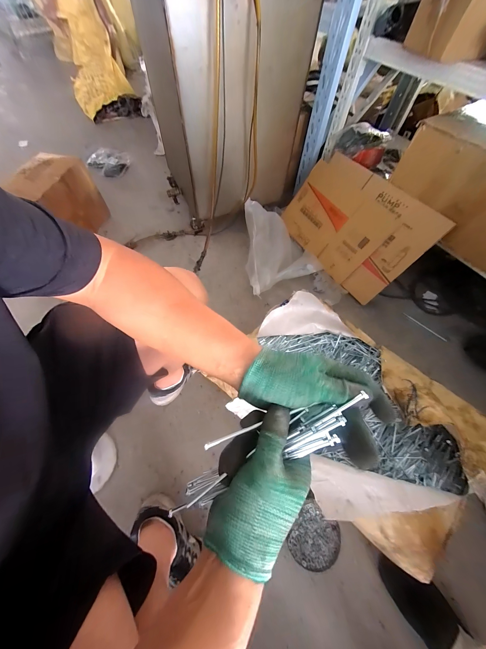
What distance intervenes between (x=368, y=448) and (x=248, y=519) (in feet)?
0.419

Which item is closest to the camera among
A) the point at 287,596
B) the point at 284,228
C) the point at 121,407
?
the point at 121,407

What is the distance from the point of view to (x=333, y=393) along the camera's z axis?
0.225m

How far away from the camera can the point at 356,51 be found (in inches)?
31.47

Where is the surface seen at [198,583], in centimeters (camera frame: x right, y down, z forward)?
(-3.6, 21.1, 18.2)

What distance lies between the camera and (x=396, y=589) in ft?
1.763

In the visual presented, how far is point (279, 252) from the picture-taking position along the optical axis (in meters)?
1.054

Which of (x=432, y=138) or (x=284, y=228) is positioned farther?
(x=284, y=228)

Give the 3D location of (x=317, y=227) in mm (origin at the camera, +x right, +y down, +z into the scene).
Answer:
(350, -456, 1044)

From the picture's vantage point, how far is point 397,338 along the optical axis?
3.087ft

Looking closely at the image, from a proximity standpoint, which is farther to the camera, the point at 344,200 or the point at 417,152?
the point at 344,200

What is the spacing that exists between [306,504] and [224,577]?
560 millimetres

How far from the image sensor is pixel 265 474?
197 mm

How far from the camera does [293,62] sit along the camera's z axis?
729 mm

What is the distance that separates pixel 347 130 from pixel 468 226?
665mm

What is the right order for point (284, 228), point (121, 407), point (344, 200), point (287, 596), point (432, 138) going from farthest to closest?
point (284, 228) → point (344, 200) → point (432, 138) → point (287, 596) → point (121, 407)

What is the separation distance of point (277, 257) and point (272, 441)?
926 millimetres

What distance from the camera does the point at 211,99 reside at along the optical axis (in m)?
0.742

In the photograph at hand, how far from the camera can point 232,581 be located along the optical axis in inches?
6.79

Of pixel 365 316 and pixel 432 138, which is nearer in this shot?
pixel 432 138

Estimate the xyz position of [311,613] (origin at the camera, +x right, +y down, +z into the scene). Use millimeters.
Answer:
(170, 710, 546)

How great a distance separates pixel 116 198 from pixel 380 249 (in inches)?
58.90

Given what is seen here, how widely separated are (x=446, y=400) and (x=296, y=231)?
2.957 ft
